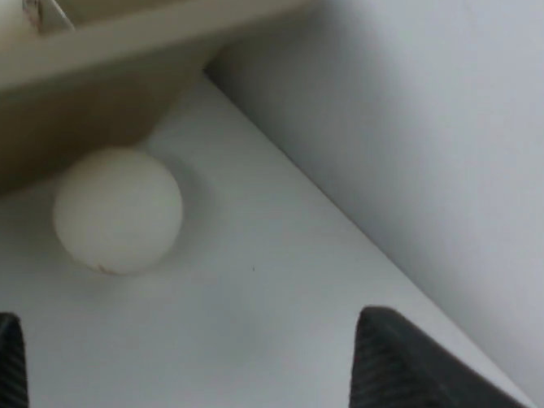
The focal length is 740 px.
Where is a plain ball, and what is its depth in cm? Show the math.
Position in the image: (117, 202)
Edges: (57, 192), (180, 229)
Size in the image = sqrt((180 - 57)**2 + (229 - 192)**2) = 128 px
True size ~ 4.0 cm
Distance from the camera = focal length * true size / size in the image = 740 * 4.0 / 128 = 23.1 cm
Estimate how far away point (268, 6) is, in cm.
20.5
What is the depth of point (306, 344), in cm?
24.4
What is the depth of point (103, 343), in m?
0.227
